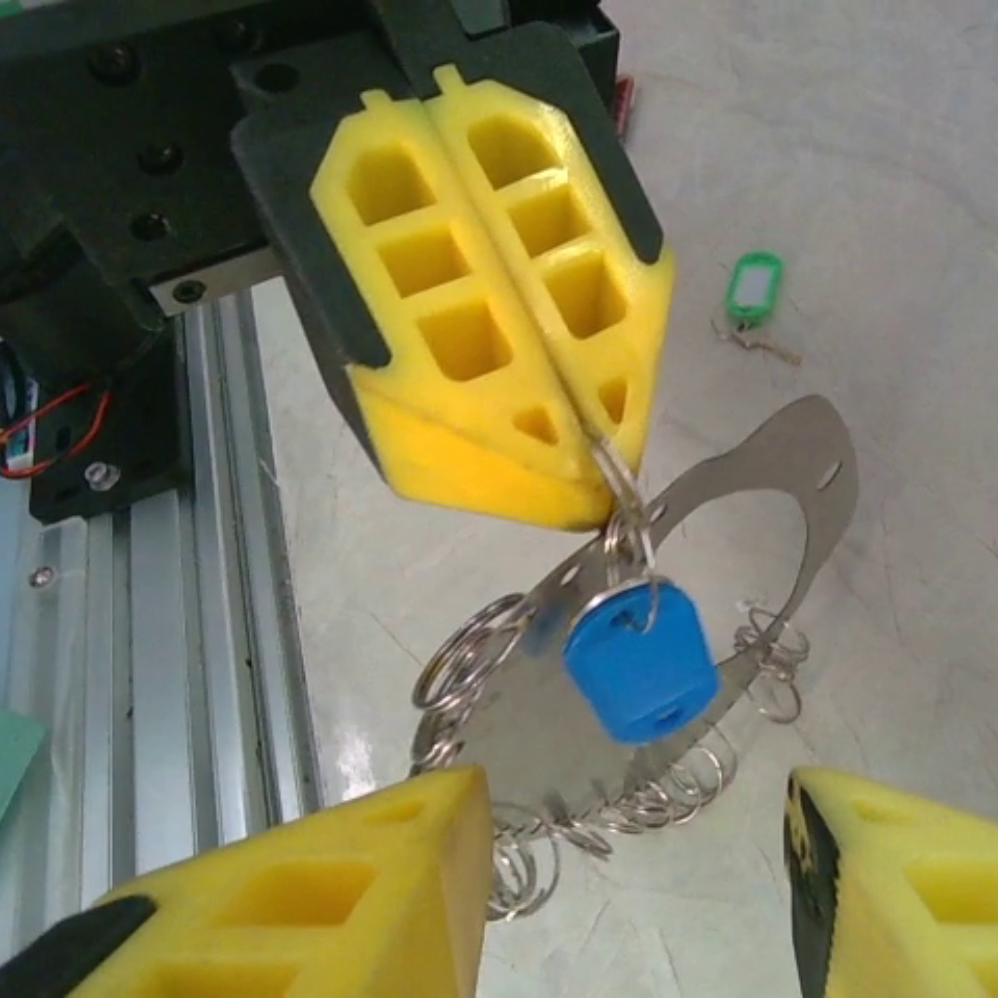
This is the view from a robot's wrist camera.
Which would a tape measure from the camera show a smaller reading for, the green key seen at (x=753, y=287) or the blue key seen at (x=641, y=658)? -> the blue key
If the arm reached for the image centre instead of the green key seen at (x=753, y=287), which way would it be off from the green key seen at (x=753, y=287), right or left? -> left
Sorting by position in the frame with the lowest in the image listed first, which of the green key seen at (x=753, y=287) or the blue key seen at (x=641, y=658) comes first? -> the blue key
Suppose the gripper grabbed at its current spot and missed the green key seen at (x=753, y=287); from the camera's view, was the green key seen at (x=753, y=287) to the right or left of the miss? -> right
